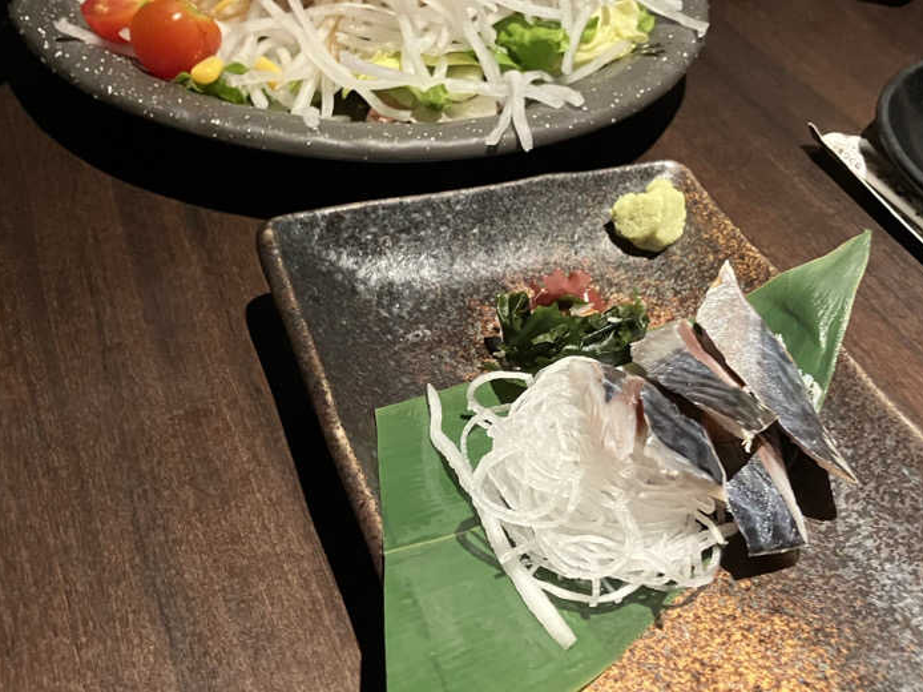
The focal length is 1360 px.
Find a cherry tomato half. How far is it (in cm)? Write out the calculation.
Position in the image: (172, 36)
Endpoints: (131, 39), (221, 33)
Span in pixels = √((221 - 131)² + (39 - 33)²) = 90 px
Actual span ≈ 3.0 cm
Distance from the camera = focal length · actual span / span in pixels = 1360 · 3.0 / 90 = 45.3 cm
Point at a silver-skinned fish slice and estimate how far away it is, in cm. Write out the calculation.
Position in the image: (766, 367)
Endpoints: (710, 289), (846, 479)
Span in pixels = √((846 - 710)² + (479 - 289)²) = 234 px
Actual span ≈ 6.3 cm
Distance from the camera = focal length · actual span / span in pixels = 1360 · 6.3 / 234 = 36.6 cm
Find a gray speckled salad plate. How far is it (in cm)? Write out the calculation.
Position in the image: (346, 133)
Endpoints: (56, 71), (680, 77)
Span in pixels = √((680 - 56)² + (77 - 71)²) = 624 px
Actual span ≈ 20.3 cm
Distance from the camera = focal length · actual span / span in pixels = 1360 · 20.3 / 624 = 44.2 cm
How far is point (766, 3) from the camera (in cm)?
61.4
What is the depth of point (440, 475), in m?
0.36
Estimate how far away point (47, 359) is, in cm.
39.3
